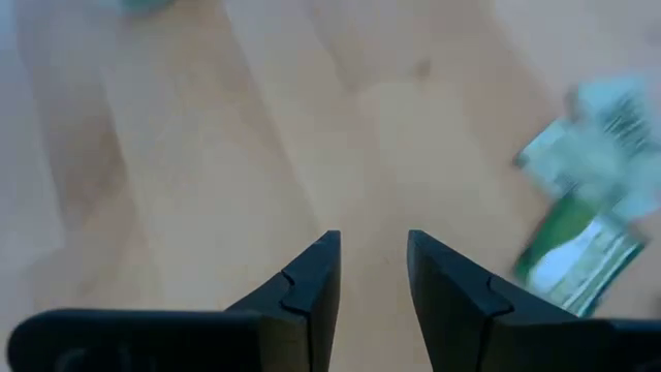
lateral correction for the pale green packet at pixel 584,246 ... right
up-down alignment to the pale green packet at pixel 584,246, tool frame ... down by 23 mm
